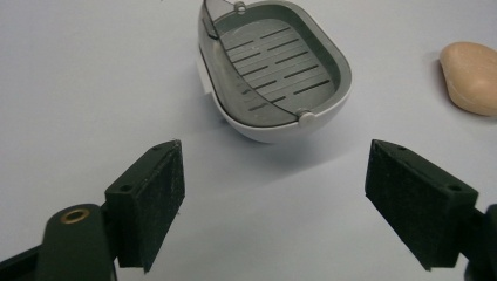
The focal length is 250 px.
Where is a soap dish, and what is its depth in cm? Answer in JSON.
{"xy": [276, 64], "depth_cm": 18.5}
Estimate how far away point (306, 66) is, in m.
0.178
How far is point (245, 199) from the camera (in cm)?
15.8
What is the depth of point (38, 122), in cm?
17.7
